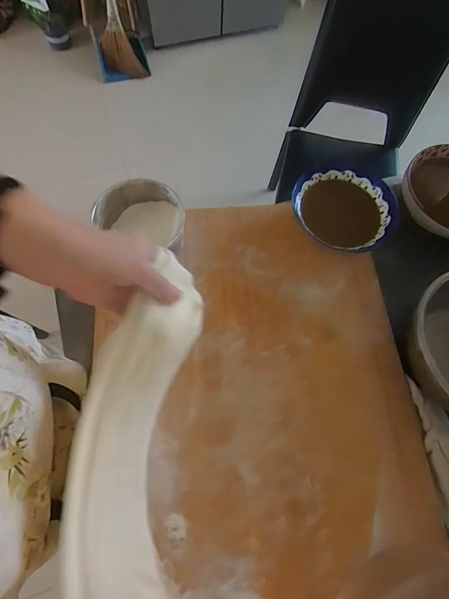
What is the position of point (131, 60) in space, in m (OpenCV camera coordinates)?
(-0.530, -1.361, 1.879)

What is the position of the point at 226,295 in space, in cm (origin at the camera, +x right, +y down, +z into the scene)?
(0.4, -0.7, 60.9)

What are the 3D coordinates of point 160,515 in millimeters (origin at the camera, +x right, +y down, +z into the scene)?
(-92, 311, 474)

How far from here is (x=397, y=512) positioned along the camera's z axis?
0.496 m

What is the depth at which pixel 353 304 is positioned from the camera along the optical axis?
607mm

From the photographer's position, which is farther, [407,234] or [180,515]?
[407,234]

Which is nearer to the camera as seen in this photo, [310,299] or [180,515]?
[180,515]

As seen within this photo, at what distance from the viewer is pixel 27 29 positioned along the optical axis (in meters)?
2.025

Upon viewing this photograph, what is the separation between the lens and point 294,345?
0.583 metres

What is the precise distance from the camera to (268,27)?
7.036ft

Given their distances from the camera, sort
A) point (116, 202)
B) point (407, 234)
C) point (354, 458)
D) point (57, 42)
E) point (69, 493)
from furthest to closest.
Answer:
point (57, 42) → point (407, 234) → point (116, 202) → point (354, 458) → point (69, 493)

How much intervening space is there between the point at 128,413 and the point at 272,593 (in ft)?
1.154

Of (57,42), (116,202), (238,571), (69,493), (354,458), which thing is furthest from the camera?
(57,42)

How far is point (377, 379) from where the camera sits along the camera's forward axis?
1.878 feet

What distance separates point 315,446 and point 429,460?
0.185 m

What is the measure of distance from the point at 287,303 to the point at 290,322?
0.038 m

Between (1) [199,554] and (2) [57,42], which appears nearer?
(1) [199,554]

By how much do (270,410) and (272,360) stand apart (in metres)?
0.082

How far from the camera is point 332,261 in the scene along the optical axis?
643 millimetres

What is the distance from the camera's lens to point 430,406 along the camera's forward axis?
551 millimetres

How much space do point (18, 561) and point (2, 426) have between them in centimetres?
11.6

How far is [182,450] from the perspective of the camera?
1.711ft

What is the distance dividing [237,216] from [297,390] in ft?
1.141
